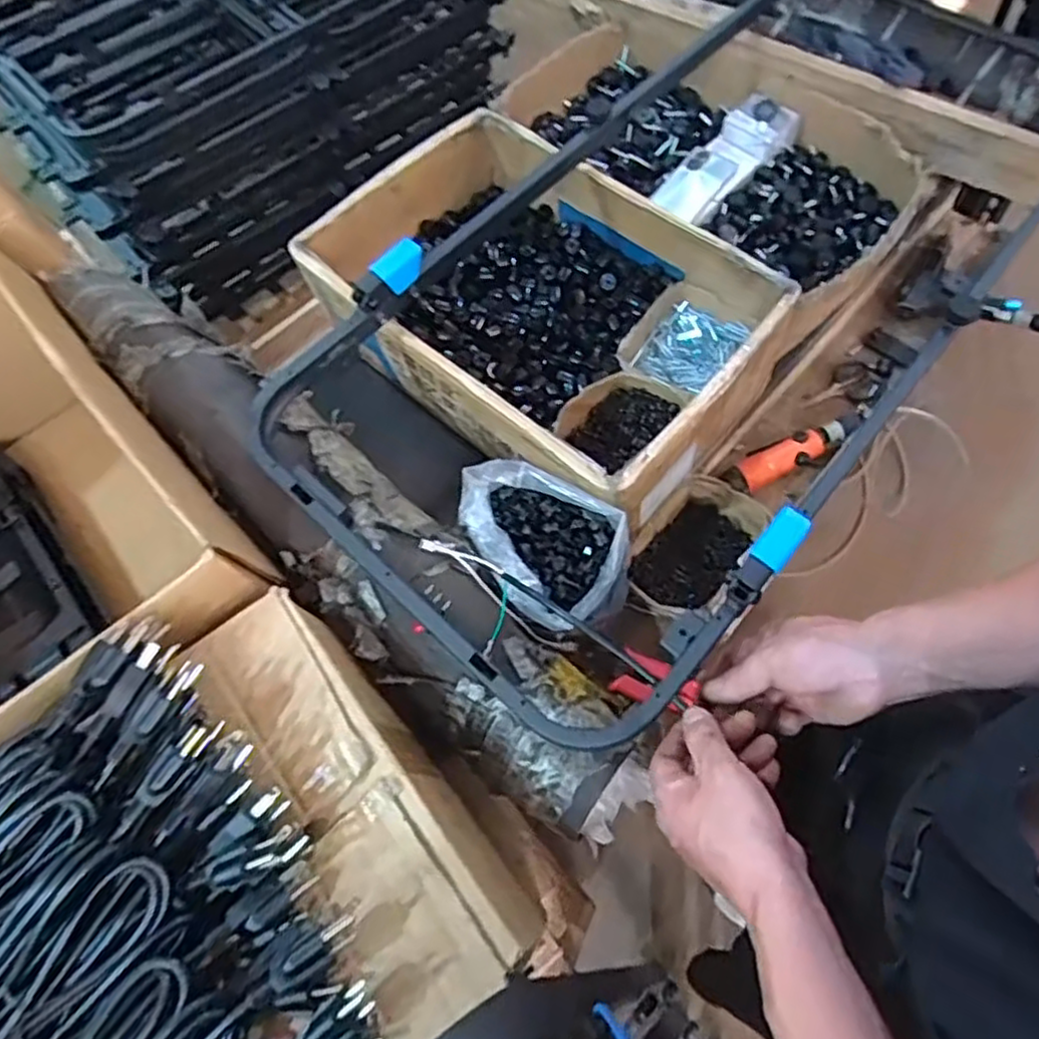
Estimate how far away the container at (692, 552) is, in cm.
83.1
